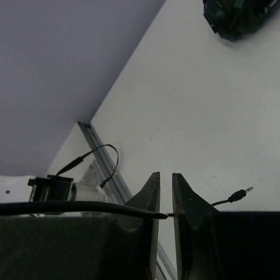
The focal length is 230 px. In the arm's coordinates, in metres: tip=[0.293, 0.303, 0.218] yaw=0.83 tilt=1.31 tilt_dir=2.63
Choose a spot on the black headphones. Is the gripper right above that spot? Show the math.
Black headphones: pixel (238, 15)
Spot straight below the gripper: (273, 205)
Offset right in the picture ~ 0.017 m (measured parallel to the ground, though from here the point appears left of the landing spot)
Offset up in the picture ~ 0.288 m
Picture right, in the arm's axes = (cos(yaw), sin(yaw)) = (cos(0.83), sin(0.83)) = (0.675, 0.738)
Picture up, in the arm's axes = (-sin(yaw), cos(yaw)) = (-0.738, 0.675)
Move = offset right * picture right + offset up * picture up = 0.017 * (0.675, 0.738) + 0.288 * (-0.738, 0.675) = (-0.201, 0.207) m
Goal = tip + move = (0.293, 0.303) + (-0.201, 0.207) = (0.092, 0.510) m
Distance to move = sqrt((-0.201)**2 + 0.207**2) = 0.289 m
Lined up (within 0.02 m)? 0.289 >= 0.02, so no
